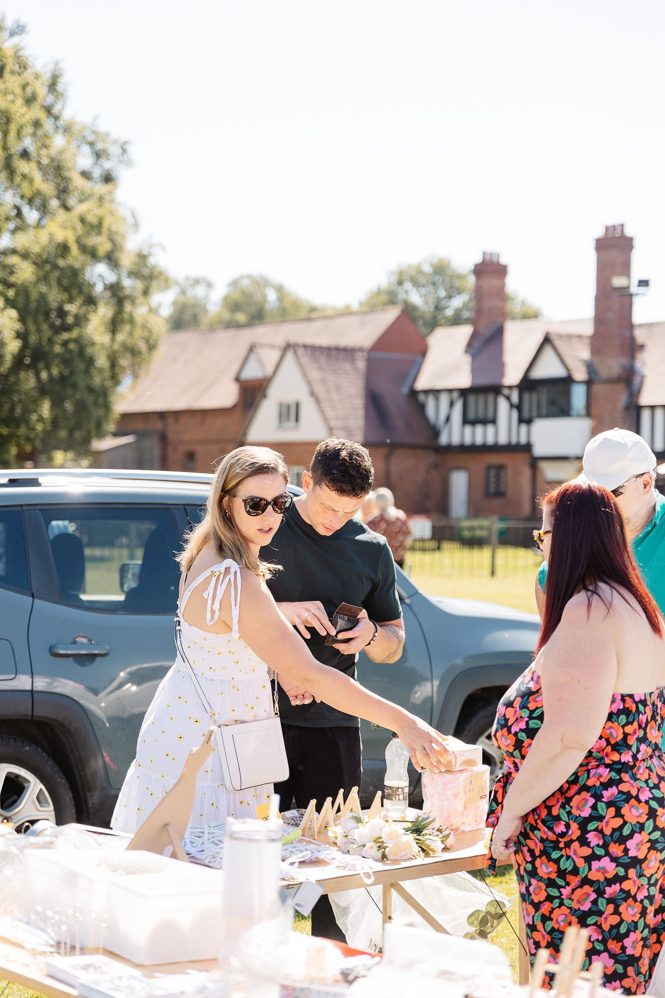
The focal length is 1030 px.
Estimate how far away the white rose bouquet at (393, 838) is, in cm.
320.3
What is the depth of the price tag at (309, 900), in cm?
273.4
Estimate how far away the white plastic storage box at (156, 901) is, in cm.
219.5
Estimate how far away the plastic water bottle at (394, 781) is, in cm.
383.4
